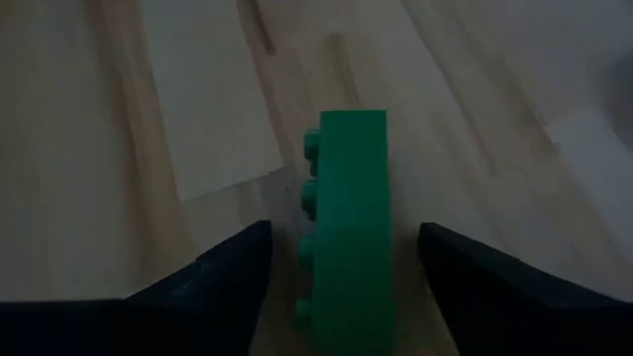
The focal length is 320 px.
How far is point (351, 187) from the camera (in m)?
0.081
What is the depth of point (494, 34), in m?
0.131
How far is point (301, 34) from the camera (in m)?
0.139
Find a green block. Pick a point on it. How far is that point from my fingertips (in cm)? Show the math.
Where the fingertips would meet: pixel (350, 234), depth: about 10.9 cm
Green block: pixel (352, 263), depth: about 7.6 cm
Forward = object depth - fingertip depth = 7.6 - 10.9 = -3.3 cm
Right of the fingertips: about -0.3 cm
Down from the fingertips: about 0.1 cm
Straight-line distance = sqrt(forward^2 + right^2 + down^2) = sqrt((-3.3)^2 + (-0.3)^2 + 0.1^2) = 3.3 cm
